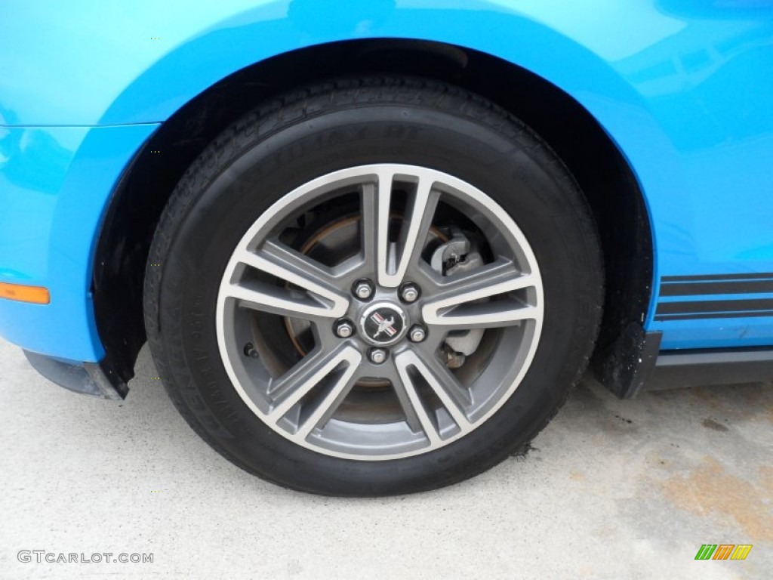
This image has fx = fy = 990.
[request] What is the depth value of the wheel center cap?
A) 0.53 m
B) 1.06 m
C) 1.50 m
D) 0.75 m
[reply] C) 1.50 m
[request] Not the pixel distance, the real one: how far is the brake caliper located at (451,266) from the black rubber tire located at (340,146)?
A) 0.43 m
B) 0.30 m
C) 0.61 m
[reply] B) 0.30 m
[request] Work out how far the black rubber tire is from the camera's viewpoint.
A) 3.01 m
B) 1.38 m
[reply] B) 1.38 m
[request] I'd like the distance from the camera to the car wheel.
A) 0.87 m
B) 2.56 m
C) 1.50 m
D) 4.38 m
[reply] C) 1.50 m
